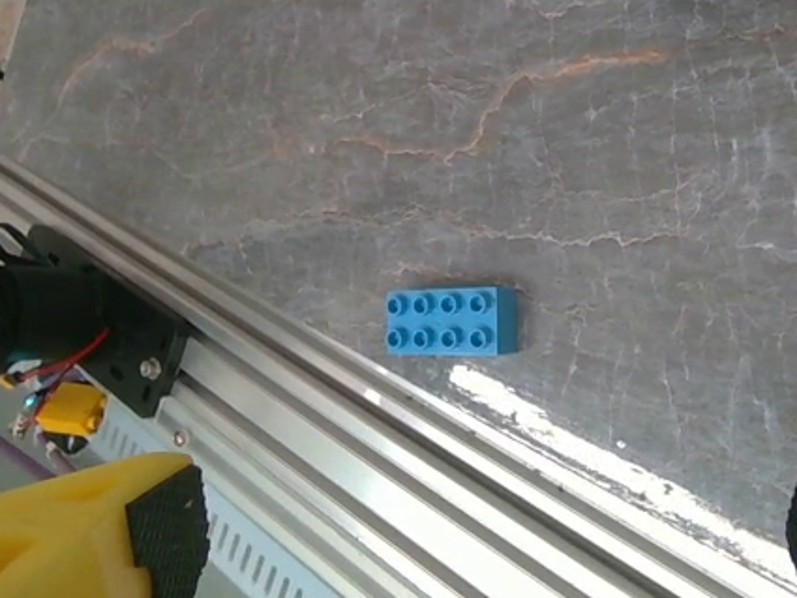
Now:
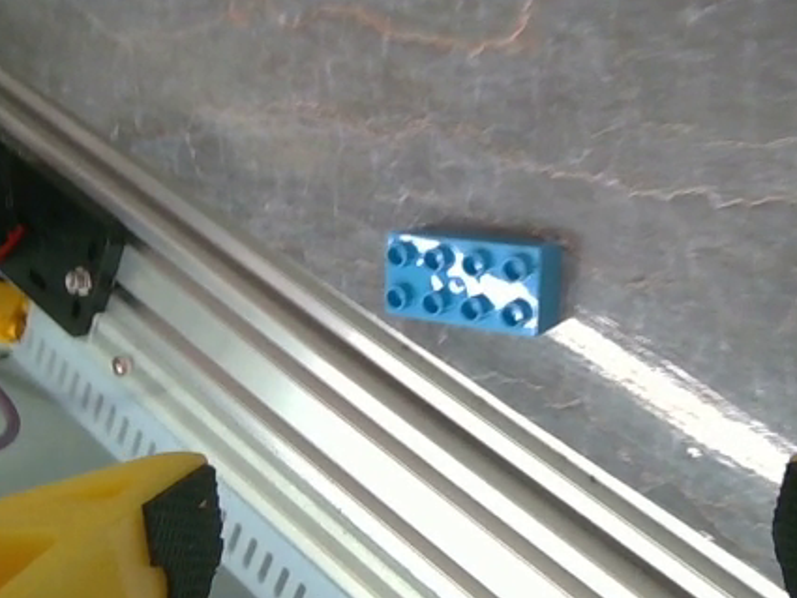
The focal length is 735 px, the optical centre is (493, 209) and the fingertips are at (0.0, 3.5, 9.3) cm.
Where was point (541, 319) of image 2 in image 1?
[499, 341]
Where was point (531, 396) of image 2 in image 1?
[500, 413]
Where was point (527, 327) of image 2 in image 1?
[490, 347]
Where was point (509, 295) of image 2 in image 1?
[476, 324]
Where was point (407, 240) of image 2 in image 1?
[402, 293]
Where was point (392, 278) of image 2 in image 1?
[392, 323]
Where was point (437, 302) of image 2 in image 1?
[424, 337]
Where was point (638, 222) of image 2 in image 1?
[568, 264]
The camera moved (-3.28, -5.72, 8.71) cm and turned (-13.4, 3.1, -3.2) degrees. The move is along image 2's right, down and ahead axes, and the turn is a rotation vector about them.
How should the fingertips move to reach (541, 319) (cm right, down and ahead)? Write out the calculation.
In image 1: (499, 341)
Lens distortion: small
Without the rotation = (499, 341) rotated by (13.4, -3.1, 3.2) degrees = (457, 167)
Parallax in y = 167 - 319 = -152 px
Pixels from centre = 167 - 209 = -42 px
Depth = (focal length · move down - pixels from centre · move ahead) / parallax = (735 · (-5.72) - (-42) · 8.71) / (-152) = (-4204.2 - (-365.82)) / (-152) = -3838.38 / (-152) = 25.3 cm
Right of the camera = (x - centre x) · depth / focal length = (541 - 493) · 25.3 / 735 = 1.7 cm
Down from the camera = (y - centre y) · depth / focal length = (319 - 209) · 25.3 / 735 = 3.8 cm
Offset = (right, down, depth) - fingertips = (1.7, 3.8, 25.3) - (0.0, 3.5, 9.3) = (1.7, 0.3, 16.0) cm
Would closing now pinch that exact spot? no
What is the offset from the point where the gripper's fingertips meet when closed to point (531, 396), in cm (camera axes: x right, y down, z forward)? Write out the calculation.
In image 1: (500, 413)
Lens distortion: small
Without the rotation = (500, 413) rotated by (13.4, -3.1, 3.2) degrees = (454, 235)
Parallax in y = 235 - 396 = -161 px
Pixels from centre = 235 - 209 = 26 px
Depth = (focal length · move down - pixels from centre · move ahead) / parallax = (735 · (-5.72) - 26 · 8.71) / (-161) = (-4204.2 - 226.46) / (-161) = -4430.66 / (-161) = 27.5 cm
Right of the camera = (x - centre x) · depth / focal length = (531 - 493) · 27.5 / 735 = 1.4 cm
Down from the camera = (y - centre y) · depth / focal length = (396 - 209) · 27.5 / 735 = 7.0 cm
Offset = (right, down, depth) - fingertips = (1.4, 7.0, 27.5) - (0.0, 3.5, 9.3) = (1.4, 3.5, 18.2) cm
Would closing now pinch that exact spot? no
